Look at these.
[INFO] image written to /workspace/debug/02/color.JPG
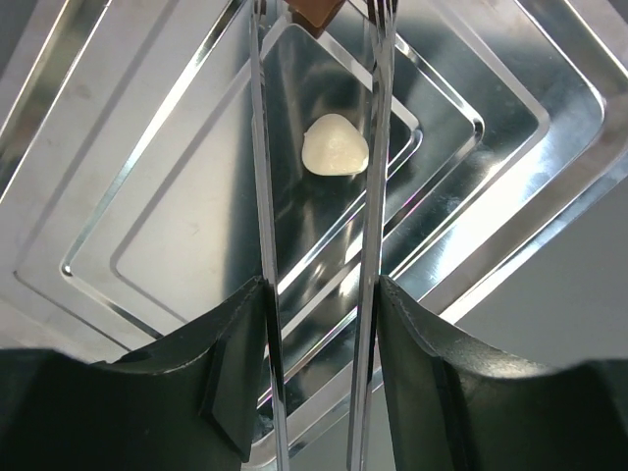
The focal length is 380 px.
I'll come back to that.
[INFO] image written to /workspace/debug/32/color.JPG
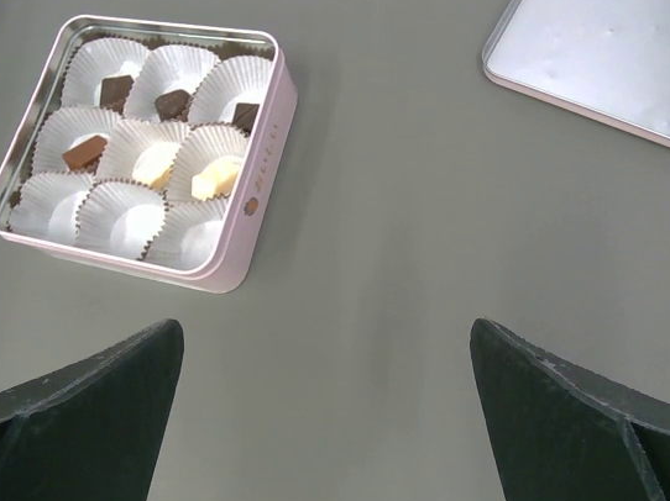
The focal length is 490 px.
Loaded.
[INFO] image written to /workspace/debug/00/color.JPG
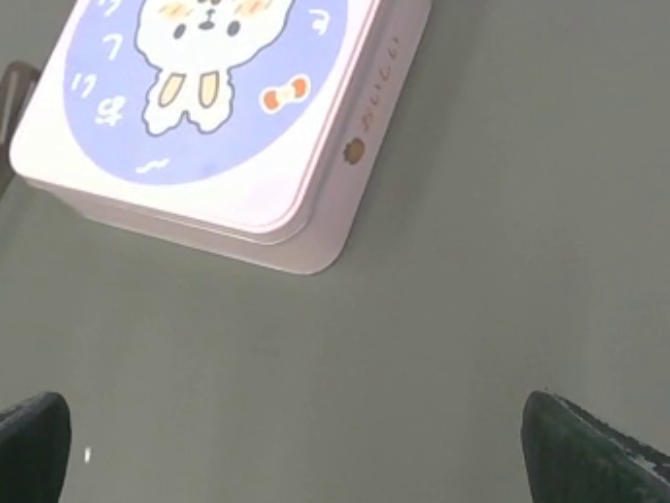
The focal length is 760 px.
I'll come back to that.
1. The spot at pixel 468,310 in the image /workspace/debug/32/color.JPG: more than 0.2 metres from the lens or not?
Yes.
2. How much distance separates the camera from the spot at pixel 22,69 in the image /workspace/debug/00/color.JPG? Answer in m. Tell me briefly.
Approximately 0.509 metres.
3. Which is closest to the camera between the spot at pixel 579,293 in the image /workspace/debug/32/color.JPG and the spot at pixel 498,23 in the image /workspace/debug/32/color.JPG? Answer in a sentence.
I'd say the spot at pixel 579,293 in the image /workspace/debug/32/color.JPG.
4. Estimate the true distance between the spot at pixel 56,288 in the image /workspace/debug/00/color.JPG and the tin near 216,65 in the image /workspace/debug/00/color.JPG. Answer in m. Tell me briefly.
Roughly 0.165 metres.
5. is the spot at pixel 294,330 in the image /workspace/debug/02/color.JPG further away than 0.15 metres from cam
Yes.
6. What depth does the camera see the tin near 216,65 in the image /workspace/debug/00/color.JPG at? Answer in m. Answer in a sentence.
The camera is 0.372 metres from the tin near 216,65 in the image /workspace/debug/00/color.JPG.
